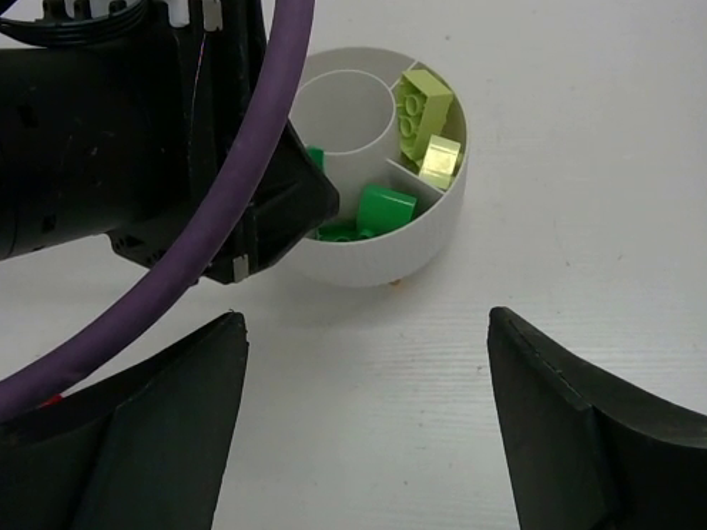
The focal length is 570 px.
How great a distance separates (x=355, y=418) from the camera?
369 millimetres

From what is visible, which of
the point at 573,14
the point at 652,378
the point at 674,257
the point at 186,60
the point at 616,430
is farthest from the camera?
the point at 573,14

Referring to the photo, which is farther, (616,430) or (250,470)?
(250,470)

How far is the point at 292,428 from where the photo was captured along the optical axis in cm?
37.2

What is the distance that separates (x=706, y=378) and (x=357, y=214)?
0.249 metres

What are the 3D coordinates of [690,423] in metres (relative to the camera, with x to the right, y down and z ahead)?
(0.044, 0.021, 0.071)

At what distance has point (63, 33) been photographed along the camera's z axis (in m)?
0.157

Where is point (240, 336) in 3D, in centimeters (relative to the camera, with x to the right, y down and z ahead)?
(-2.8, 1.8, 14.4)

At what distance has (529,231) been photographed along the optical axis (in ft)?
1.330

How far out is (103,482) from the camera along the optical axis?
3.04 inches

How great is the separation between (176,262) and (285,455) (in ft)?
0.952

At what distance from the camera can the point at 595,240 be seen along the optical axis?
1.301ft

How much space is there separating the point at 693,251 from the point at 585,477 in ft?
1.229

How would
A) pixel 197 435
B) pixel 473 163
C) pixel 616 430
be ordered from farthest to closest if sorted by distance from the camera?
pixel 473 163, pixel 197 435, pixel 616 430

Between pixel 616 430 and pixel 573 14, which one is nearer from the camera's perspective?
pixel 616 430

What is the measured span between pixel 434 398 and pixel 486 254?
0.360 feet

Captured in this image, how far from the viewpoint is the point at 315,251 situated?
1.053 ft

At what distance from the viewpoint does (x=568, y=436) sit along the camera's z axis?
82 millimetres

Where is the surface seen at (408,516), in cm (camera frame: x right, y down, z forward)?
(3.3, 15.2, 34.3)

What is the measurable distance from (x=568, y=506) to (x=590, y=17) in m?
0.504

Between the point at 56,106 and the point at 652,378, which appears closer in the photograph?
the point at 56,106

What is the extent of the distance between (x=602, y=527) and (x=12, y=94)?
5.95 inches

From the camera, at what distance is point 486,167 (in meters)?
0.432
